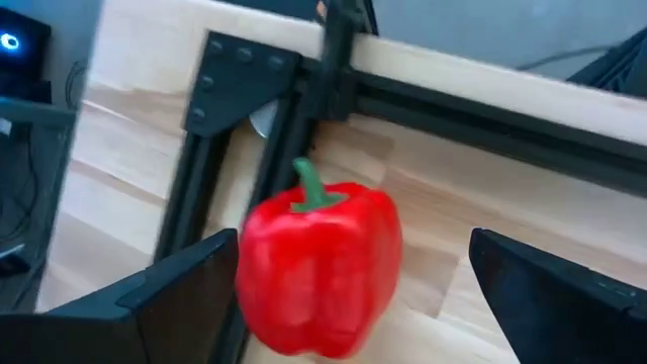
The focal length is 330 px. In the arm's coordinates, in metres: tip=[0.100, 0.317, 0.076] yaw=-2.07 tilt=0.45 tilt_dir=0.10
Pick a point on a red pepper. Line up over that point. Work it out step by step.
Red pepper: at (318, 267)
Going straight down, the gripper lands at: (366, 234)
Error right in the image ≈ -0.019 m
Error up in the image ≈ -0.014 m
Image right, in the arm's axes = (cos(yaw), sin(yaw)) = (cos(-2.07), sin(-2.07)) = (-0.479, -0.878)
Image up, in the arm's axes = (-sin(yaw), cos(yaw)) = (0.878, -0.479)
Move = error right · image right + error up · image up = -0.019 · (-0.479, -0.878) + (-0.014) · (0.878, -0.479) = (-0.003, 0.023) m
Target = tip + move = (0.100, 0.317) + (-0.003, 0.023) = (0.097, 0.340) m
Distance to move = √((-0.003)² + 0.023²) = 0.023 m
Lined up to begin with (within 0.02 m)? 0.023 ≥ 0.02, so no
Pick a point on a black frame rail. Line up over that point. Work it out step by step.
Black frame rail: at (277, 154)
Going straight down, the gripper lands at: (366, 234)
Error right in the image ≈ -0.059 m
Error up in the image ≈ 0.039 m
Image right, in the arm's axes = (cos(yaw), sin(yaw)) = (cos(-2.07), sin(-2.07)) = (-0.479, -0.878)
Image up, in the arm's axes = (-sin(yaw), cos(yaw)) = (0.878, -0.479)
Move = error right · image right + error up · image up = -0.059 · (-0.479, -0.878) + 0.039 · (0.878, -0.479) = (0.063, 0.033) m
Target = tip + move = (0.100, 0.317) + (0.063, 0.033) = (0.163, 0.350) m
Distance to move = √(0.063² + 0.033²) = 0.071 m
Lined up to begin with (within 0.02 m)? 0.071 ≥ 0.02, so no
